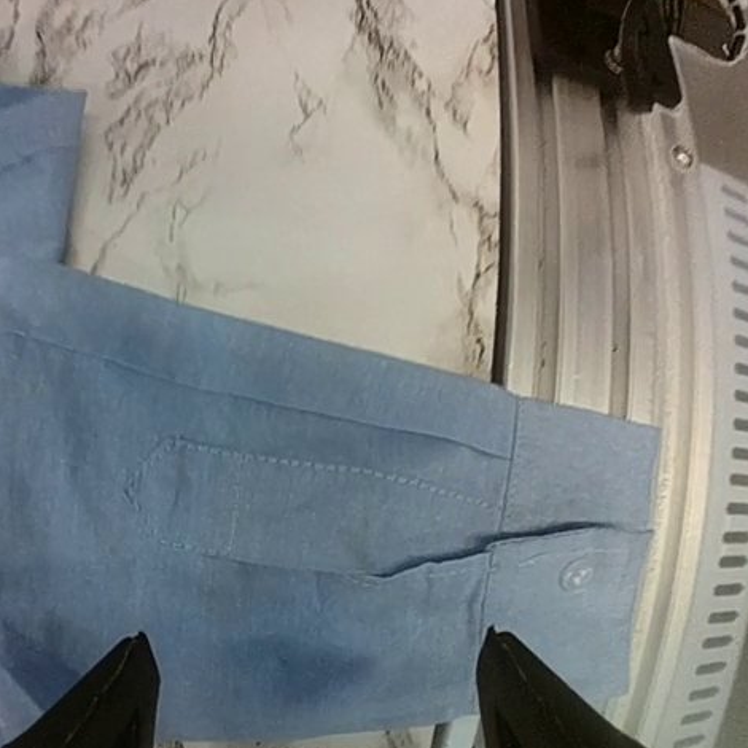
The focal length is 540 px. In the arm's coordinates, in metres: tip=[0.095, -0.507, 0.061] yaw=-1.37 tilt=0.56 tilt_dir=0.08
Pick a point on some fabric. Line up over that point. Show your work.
Fabric: pixel (67, 457)
Going straight down, the gripper lands at: (305, 603)
Gap right in the image ≈ -0.063 m
Gap up in the image ≈ 0.040 m
Image right, in the arm's axes = (cos(yaw), sin(yaw)) = (cos(-1.37), sin(-1.37)) = (0.199, -0.980)
Image up, in the arm's axes = (-sin(yaw), cos(yaw)) = (0.980, 0.199)
Move = gap right · image right + gap up · image up = -0.063 · (0.199, -0.980) + 0.040 · (0.980, 0.199) = (0.027, 0.070) m
New position = tip + move = (0.095, -0.507) + (0.027, 0.070) = (0.122, -0.437) m
Distance to move = √(0.027² + 0.070²) = 0.075 m
Already lined up (within 0.02 m)? 0.075 ≥ 0.02, so no
